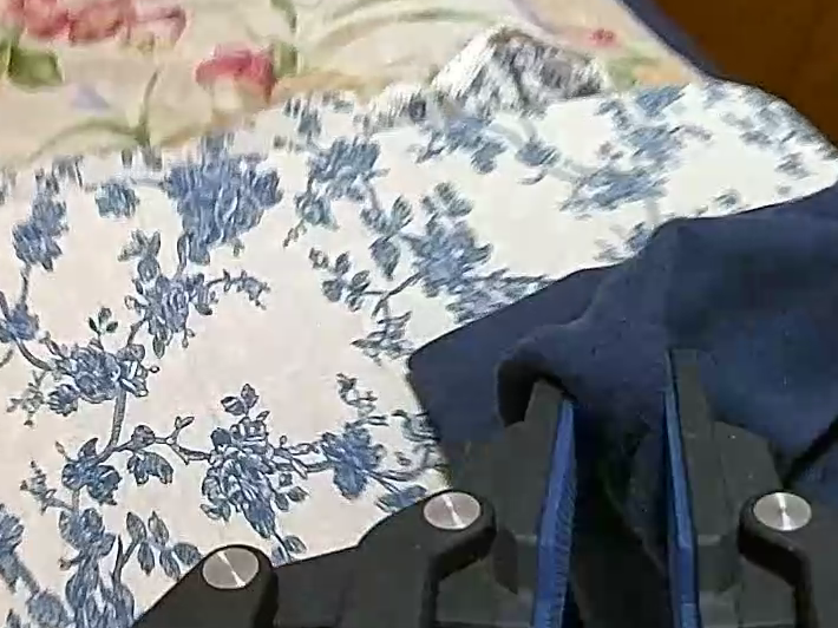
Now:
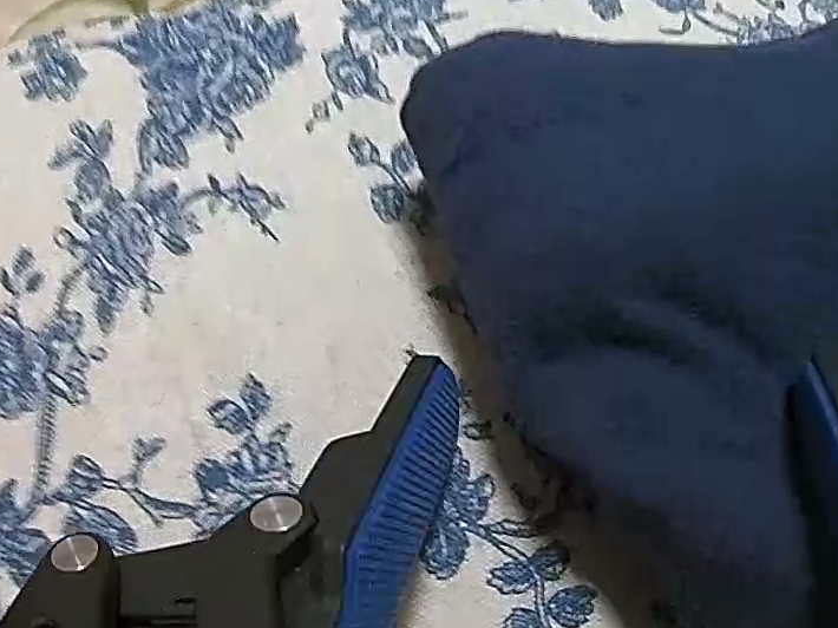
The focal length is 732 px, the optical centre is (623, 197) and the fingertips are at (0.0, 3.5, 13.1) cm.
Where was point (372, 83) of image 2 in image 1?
[325, 217]
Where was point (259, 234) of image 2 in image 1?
[254, 306]
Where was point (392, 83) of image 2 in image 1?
[338, 217]
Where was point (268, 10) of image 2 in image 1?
[258, 165]
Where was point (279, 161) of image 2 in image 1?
[266, 263]
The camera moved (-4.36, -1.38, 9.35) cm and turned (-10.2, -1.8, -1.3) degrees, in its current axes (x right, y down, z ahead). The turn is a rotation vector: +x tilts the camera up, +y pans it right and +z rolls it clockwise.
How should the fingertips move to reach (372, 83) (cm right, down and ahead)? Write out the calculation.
In image 1: (325, 217)
Lens distortion: too large to triangulate
Depth by eye ≈ 16.8 cm
Right of the camera ≈ -6.1 cm
Down from the camera ≈ -2.7 cm
Offset = (right, down, depth) - fingertips = (-6.1, -2.7, 16.8) - (0.0, 3.5, 13.1) = (-6.1, -6.2, 3.7) cm
Is that point where the fingertips would close? no
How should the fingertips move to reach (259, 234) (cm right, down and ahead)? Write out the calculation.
In image 1: (254, 306)
Lens distortion: too large to triangulate
Depth by eye ≈ 13.7 cm
Right of the camera ≈ -7.5 cm
Down from the camera ≈ 0.8 cm
Offset = (right, down, depth) - fingertips = (-7.5, 0.8, 13.7) - (0.0, 3.5, 13.1) = (-7.5, -2.7, 0.6) cm
Is that point where the fingertips would close? no
